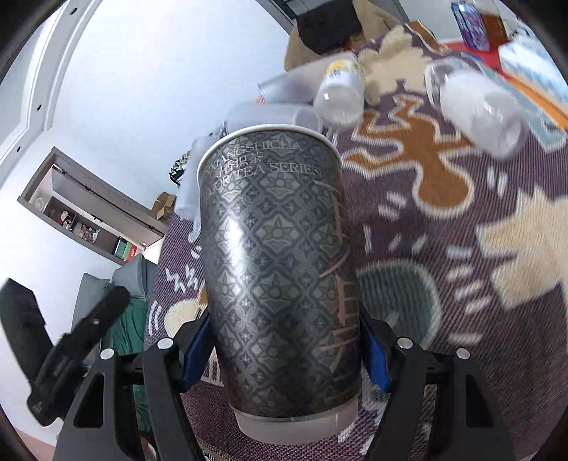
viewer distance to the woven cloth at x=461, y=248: 118 millimeters
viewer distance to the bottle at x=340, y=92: 210 millimeters
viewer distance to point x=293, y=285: 78 millimeters
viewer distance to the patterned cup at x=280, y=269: 79 millimeters
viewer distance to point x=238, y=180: 88 millimeters
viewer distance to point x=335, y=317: 80 millimeters
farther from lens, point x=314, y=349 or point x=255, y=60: point x=255, y=60
